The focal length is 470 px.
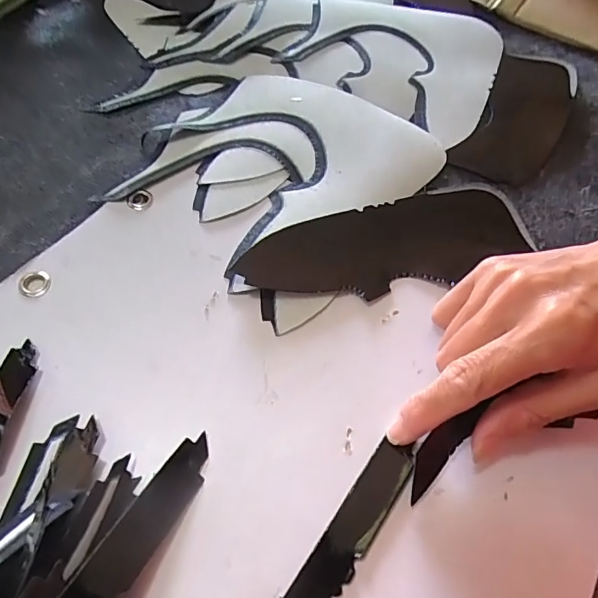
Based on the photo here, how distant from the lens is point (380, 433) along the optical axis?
0.729 feet

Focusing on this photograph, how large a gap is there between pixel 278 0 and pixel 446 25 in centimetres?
15.6

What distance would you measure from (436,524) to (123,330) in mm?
180

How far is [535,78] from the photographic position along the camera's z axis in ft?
1.417

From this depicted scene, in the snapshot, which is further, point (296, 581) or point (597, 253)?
point (597, 253)

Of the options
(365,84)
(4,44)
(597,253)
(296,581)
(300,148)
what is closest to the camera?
(296,581)

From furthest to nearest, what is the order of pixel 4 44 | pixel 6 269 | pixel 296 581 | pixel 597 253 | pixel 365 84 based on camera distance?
pixel 4 44 > pixel 365 84 > pixel 6 269 > pixel 597 253 > pixel 296 581

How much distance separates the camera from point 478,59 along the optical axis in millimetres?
404

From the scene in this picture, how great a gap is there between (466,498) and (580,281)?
0.108 metres

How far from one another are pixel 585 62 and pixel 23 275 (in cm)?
47.7

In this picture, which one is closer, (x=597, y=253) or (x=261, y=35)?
(x=597, y=253)

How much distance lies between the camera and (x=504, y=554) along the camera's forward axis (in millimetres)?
198

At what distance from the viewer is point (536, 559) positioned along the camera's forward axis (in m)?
0.199

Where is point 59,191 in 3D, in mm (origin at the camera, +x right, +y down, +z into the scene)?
(-155, -69, 301)

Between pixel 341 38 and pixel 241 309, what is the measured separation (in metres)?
0.269

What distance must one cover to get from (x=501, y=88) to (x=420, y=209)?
0.217 meters

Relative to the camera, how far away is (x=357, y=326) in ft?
0.832

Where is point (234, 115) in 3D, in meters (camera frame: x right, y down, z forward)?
(-0.047, -0.133, 0.337)

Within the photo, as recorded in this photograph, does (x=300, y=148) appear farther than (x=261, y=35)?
No

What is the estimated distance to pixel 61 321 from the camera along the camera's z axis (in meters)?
0.247

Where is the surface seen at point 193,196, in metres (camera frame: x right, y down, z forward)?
(-0.067, -0.066, 0.298)

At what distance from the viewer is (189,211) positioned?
29.2 cm

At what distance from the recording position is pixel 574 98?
0.371 metres
